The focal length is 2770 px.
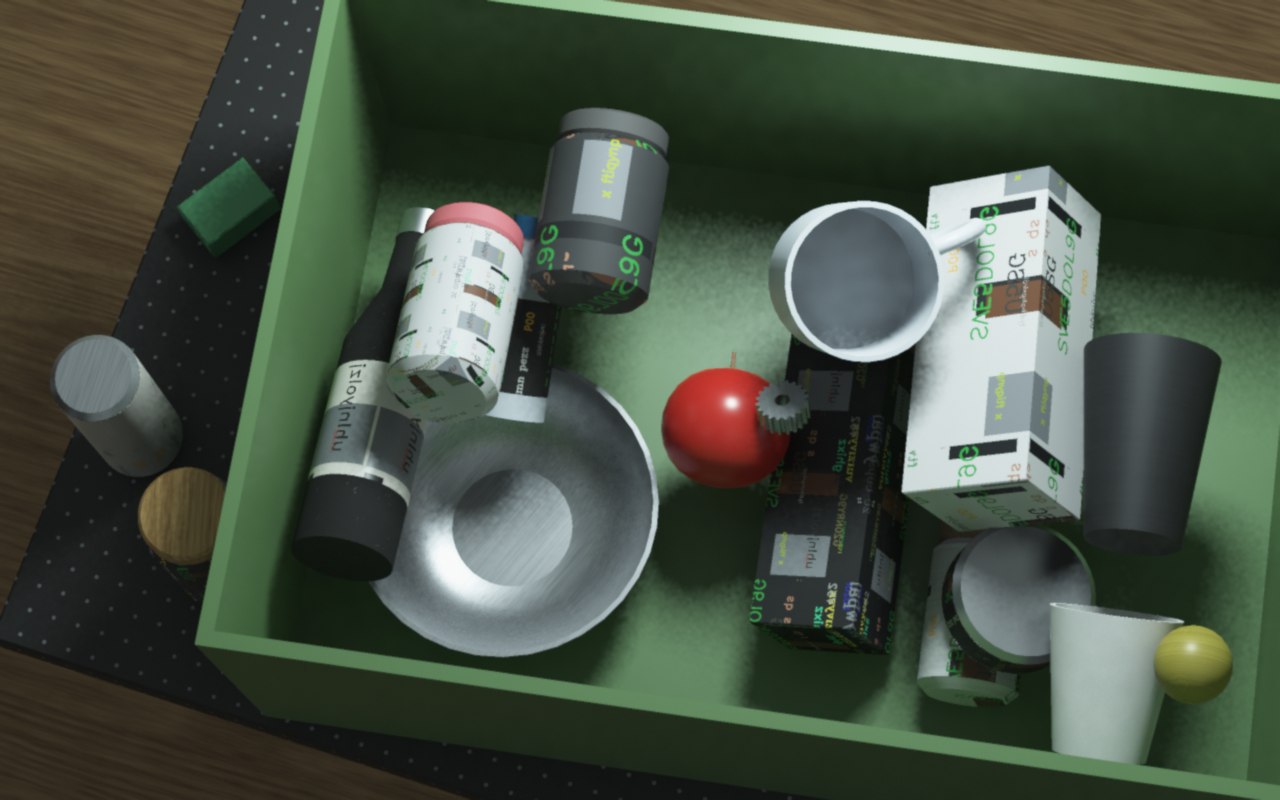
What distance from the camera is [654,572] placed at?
5.597ft

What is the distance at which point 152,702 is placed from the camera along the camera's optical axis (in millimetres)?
2344

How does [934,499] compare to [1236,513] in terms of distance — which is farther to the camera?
[1236,513]

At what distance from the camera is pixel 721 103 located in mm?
1676

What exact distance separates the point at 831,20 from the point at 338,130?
3.117 feet

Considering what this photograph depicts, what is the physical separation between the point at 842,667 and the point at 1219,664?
0.869ft

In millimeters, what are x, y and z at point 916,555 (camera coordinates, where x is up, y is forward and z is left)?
(-95, 1702, -170)

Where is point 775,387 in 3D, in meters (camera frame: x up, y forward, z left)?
(0.007, 1.605, -0.078)

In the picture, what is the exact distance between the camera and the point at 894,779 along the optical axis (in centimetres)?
155.6

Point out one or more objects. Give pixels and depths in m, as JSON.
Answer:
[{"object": "gear", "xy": [783, 407], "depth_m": 1.594}, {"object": "ball", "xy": [1193, 664], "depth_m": 1.499}]

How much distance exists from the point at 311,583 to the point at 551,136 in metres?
0.323

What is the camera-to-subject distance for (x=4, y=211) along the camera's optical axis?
247.7 cm

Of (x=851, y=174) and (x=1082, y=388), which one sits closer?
(x=1082, y=388)

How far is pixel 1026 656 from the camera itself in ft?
5.203

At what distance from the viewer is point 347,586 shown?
67.39 inches

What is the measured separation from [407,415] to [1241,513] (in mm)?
515

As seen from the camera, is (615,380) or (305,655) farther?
(615,380)

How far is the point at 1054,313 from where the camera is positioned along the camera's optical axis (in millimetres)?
1585
